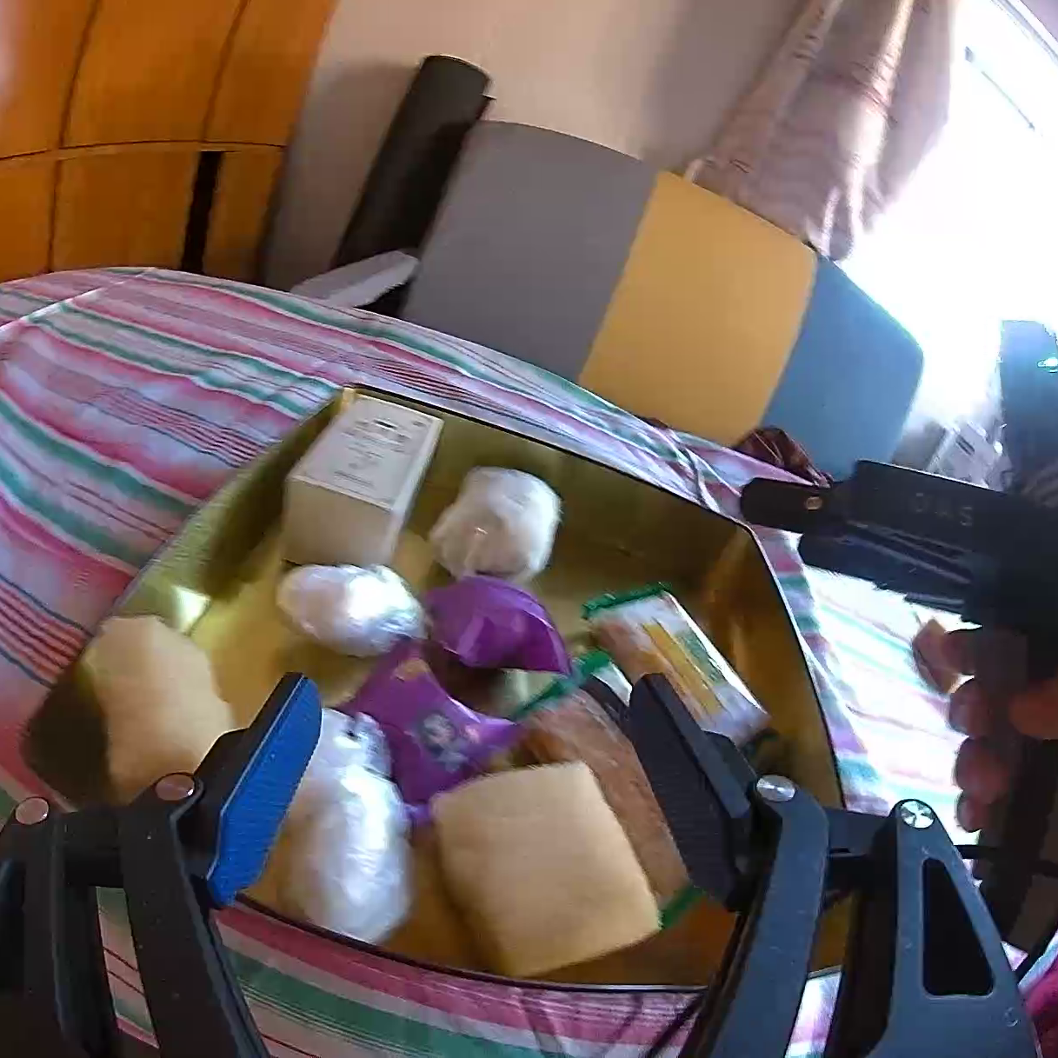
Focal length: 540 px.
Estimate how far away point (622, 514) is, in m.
0.326
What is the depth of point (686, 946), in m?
0.149
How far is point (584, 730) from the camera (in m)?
0.188
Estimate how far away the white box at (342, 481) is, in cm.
24.3
